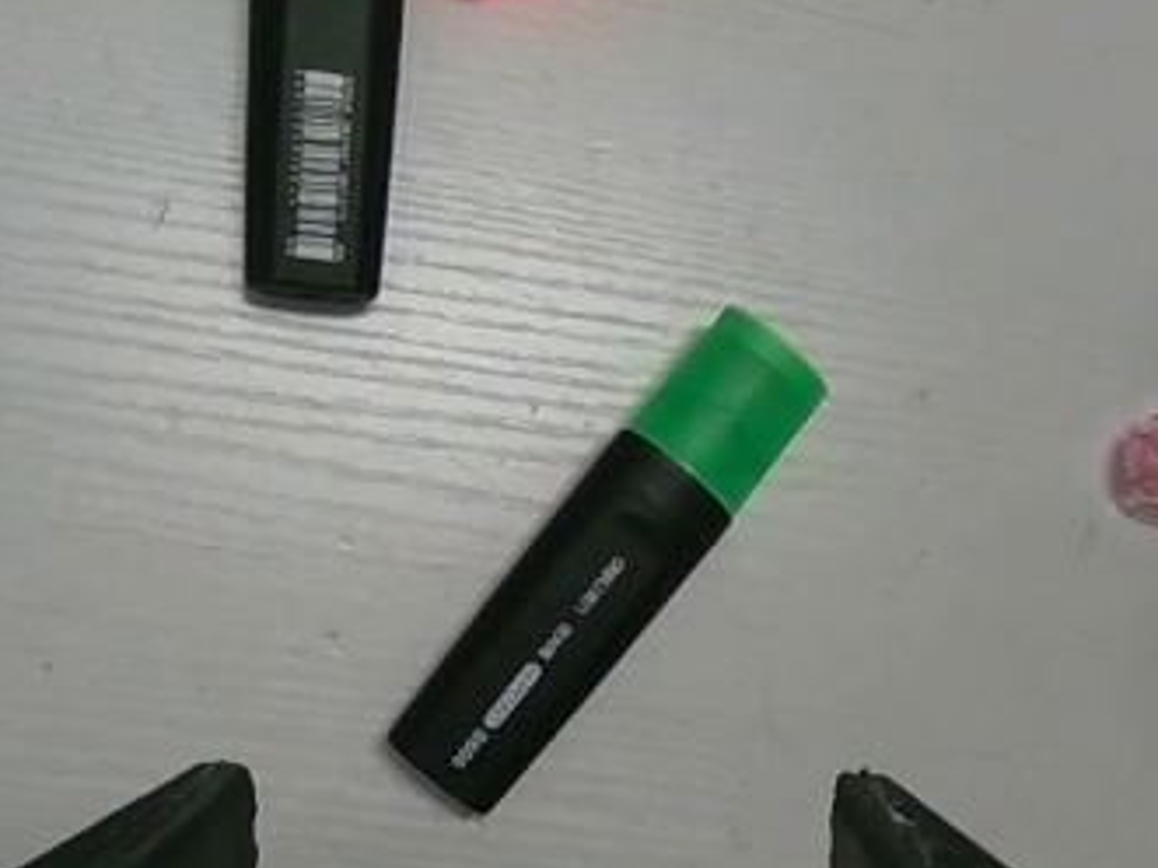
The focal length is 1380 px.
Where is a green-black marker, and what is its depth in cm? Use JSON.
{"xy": [606, 561], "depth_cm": 25.0}
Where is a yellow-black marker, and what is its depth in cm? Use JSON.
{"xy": [327, 89], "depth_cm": 23.9}
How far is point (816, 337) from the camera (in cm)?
27.6
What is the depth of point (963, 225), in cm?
28.3
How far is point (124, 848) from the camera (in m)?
0.116
